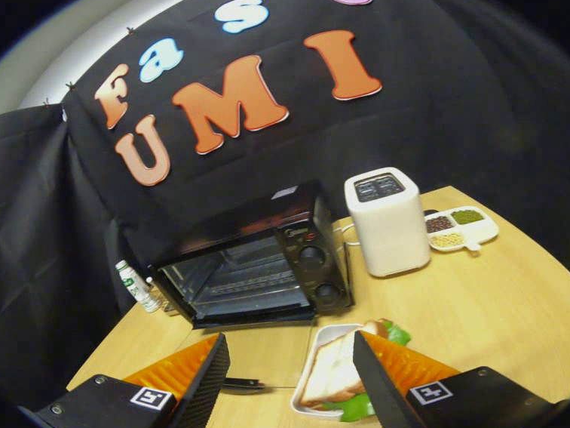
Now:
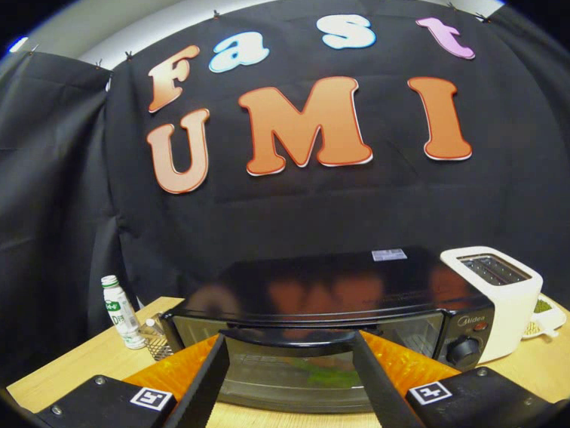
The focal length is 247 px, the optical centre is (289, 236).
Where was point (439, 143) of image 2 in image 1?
[346, 86]
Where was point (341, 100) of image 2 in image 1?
[250, 76]
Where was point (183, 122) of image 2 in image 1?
[138, 129]
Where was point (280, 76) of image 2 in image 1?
[197, 70]
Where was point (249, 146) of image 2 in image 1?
[192, 133]
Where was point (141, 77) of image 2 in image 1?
[89, 101]
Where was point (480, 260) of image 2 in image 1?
[376, 181]
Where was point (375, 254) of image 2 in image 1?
[277, 193]
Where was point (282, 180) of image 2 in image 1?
[225, 151]
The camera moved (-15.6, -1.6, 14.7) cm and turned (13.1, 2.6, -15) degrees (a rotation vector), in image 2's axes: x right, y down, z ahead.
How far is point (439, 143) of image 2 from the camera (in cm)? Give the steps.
In image 1: (346, 86)
Lens distortion: too large to triangulate
Depth ≈ 51.4 cm
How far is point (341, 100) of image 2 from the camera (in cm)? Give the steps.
In image 1: (250, 76)
Lens distortion: too large to triangulate
Depth ≈ 55.2 cm
